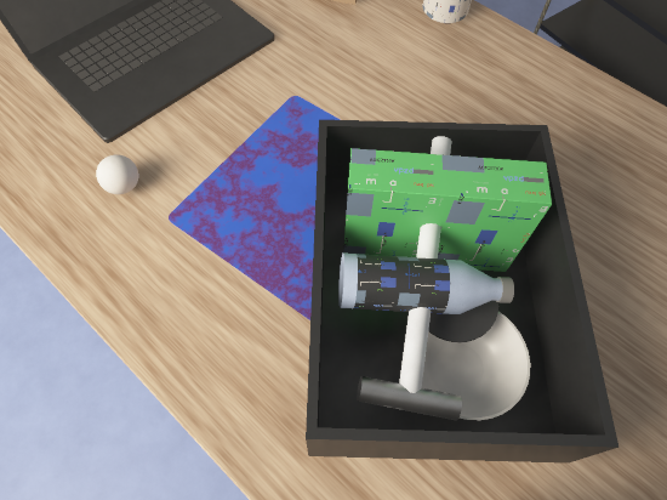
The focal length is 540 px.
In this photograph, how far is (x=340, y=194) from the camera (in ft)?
2.595

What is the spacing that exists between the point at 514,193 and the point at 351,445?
0.320 m

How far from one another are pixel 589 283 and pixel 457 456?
30.9 centimetres

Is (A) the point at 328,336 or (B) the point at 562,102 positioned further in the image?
(B) the point at 562,102

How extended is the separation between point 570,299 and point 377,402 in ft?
0.803

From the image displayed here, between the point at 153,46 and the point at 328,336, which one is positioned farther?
the point at 153,46

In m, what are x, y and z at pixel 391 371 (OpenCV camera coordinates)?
(0.071, 0.151, 0.668)

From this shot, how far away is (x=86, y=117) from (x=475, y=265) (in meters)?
0.634

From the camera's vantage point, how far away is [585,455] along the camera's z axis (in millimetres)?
571

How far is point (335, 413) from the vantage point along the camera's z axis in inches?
25.31

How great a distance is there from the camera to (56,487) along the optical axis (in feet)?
3.969

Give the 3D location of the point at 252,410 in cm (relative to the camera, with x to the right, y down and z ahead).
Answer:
(-9.6, 19.3, 64.6)

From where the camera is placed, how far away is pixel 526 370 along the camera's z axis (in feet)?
2.052

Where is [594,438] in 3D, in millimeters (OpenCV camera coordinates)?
(252, 182, 522)

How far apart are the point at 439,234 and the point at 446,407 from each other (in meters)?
0.197

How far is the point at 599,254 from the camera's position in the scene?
0.755 m

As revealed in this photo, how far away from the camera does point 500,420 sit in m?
0.643

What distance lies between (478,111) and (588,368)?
1.549ft

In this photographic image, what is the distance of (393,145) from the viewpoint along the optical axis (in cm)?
73.3

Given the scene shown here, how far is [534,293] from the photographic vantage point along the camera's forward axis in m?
0.712
